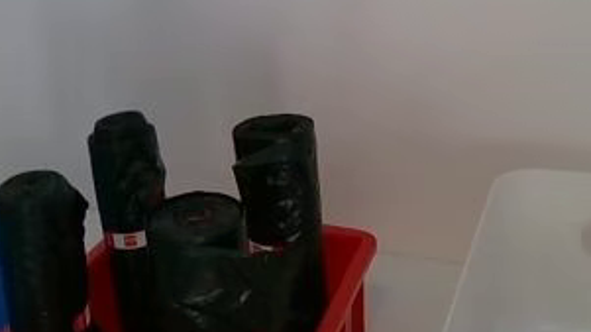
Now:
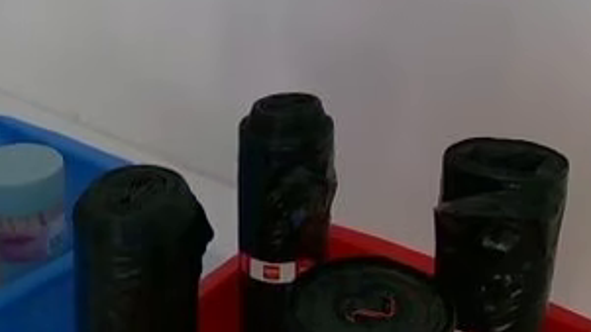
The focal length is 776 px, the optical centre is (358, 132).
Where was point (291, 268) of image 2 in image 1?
[144, 235]
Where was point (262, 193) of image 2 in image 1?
[113, 184]
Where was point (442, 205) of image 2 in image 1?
[237, 162]
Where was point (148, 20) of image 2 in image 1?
out of view
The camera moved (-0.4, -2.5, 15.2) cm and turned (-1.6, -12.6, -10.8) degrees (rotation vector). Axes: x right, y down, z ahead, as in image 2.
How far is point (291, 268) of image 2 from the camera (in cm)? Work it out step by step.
Same point in image 1: (144, 235)
Lens distortion: small
With the camera's turn undone = (144, 235) rotated by (1.6, 12.6, 10.8) degrees = (306, 185)
Parallax in y = 185 - 268 = -83 px
Pixels from centre = 185 - 132 = 53 px
Depth = (focal length × move down - pixels from centre × move ahead) / parallax = (776 × (-2.5) - 53 × 15.2) / (-83) = (-1940 - 805.6) / (-83) = -2745.6 / (-83) = 33.1 cm
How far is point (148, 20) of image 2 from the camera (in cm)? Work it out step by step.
Same point in image 1: out of view, so can't triangulate
Depth by eye ≈ 57.9 cm
